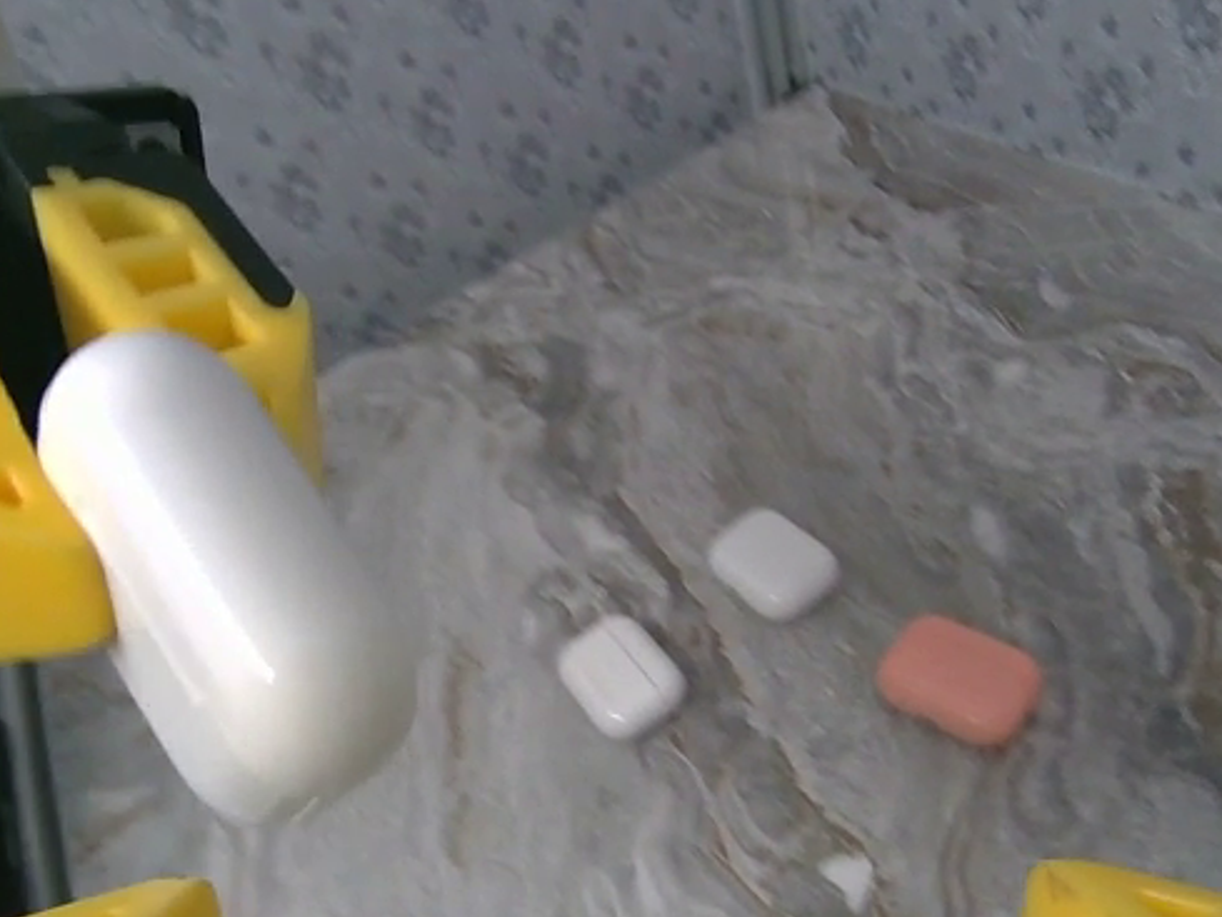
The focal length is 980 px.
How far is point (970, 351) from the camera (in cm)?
53.6
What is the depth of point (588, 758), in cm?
43.3
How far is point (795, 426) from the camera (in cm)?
53.6
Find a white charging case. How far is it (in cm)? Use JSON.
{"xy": [261, 653], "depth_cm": 10.0}
